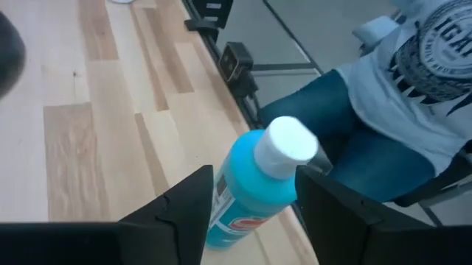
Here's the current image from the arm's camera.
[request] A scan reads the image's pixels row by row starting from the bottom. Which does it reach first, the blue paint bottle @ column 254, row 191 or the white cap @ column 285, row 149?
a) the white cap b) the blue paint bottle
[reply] b) the blue paint bottle
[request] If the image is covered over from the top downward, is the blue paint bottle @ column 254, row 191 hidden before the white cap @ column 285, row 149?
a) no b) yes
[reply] a) no
